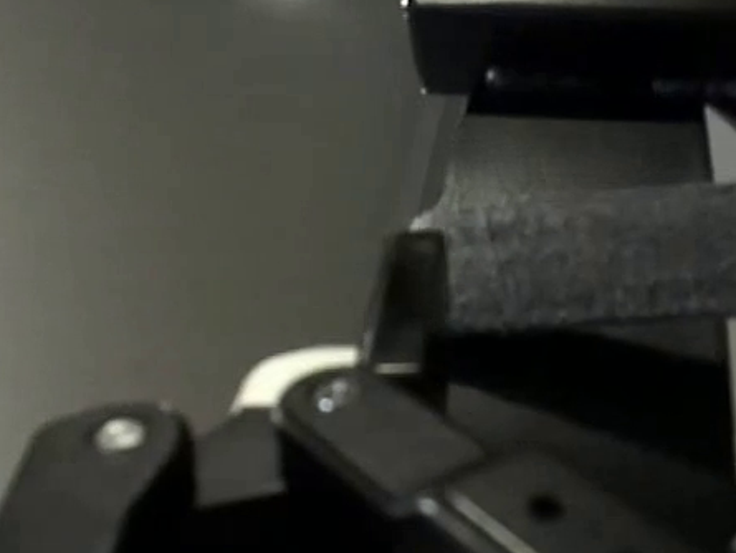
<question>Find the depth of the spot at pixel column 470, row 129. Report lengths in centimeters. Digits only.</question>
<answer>24.4</answer>
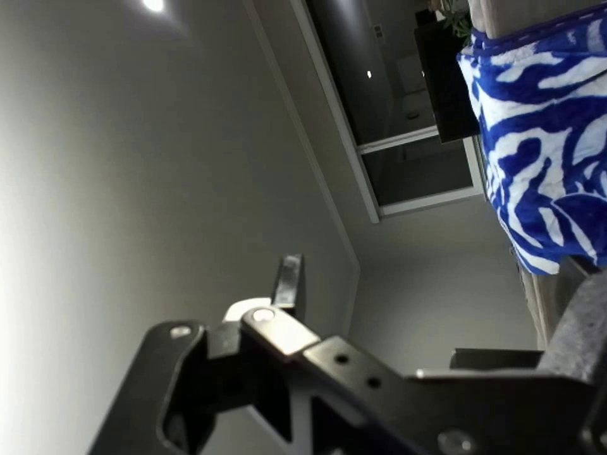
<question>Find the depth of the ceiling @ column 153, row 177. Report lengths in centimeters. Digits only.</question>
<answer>258.7</answer>
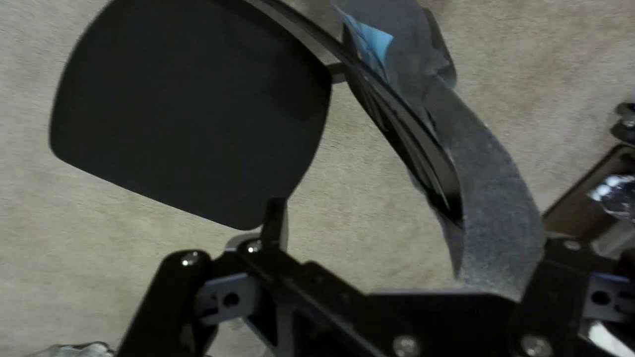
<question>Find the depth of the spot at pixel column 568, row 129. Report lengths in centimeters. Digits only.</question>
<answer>120.9</answer>
